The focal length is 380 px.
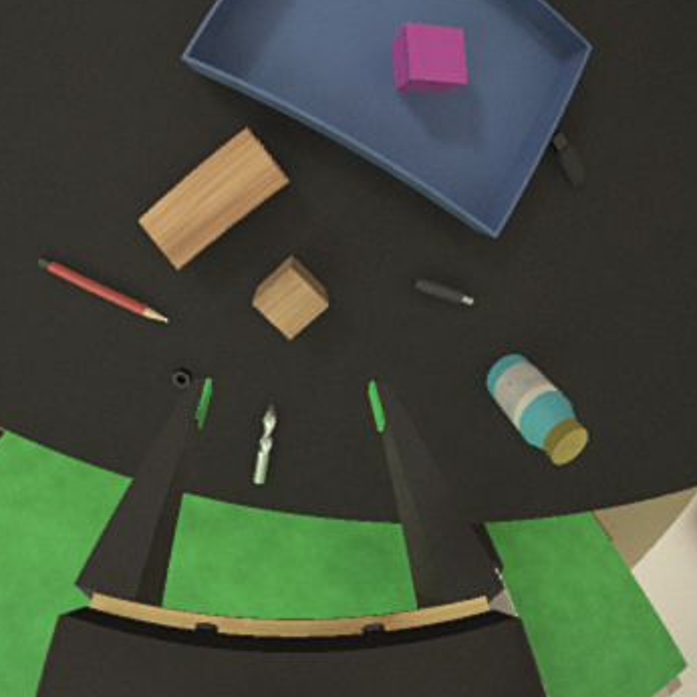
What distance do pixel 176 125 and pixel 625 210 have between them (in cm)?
36.4

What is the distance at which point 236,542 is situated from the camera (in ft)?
1.917

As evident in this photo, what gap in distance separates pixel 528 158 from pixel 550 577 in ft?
2.756

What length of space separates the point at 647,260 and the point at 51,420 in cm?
59.1

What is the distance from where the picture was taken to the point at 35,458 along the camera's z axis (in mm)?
534

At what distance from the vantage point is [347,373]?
287 mm

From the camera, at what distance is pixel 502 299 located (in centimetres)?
27.7

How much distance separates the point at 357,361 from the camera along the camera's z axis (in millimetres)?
284

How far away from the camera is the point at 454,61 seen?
0.164 meters

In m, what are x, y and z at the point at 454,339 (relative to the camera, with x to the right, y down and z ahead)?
(0.082, -0.006, 0.286)

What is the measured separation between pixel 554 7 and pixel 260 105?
0.246m

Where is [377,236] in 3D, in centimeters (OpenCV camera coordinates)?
(2.0, -7.4, 24.3)

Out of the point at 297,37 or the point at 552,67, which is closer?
the point at 297,37

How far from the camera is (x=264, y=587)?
1.719ft

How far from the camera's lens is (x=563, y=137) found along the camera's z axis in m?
0.219
